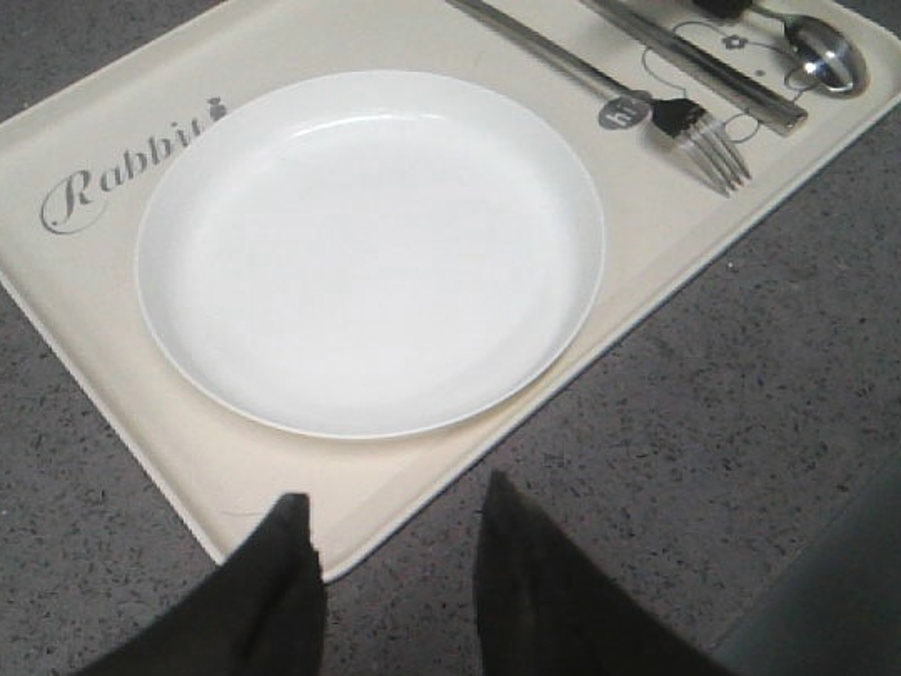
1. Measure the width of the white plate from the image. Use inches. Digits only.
7.2
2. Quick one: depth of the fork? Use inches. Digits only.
13.7
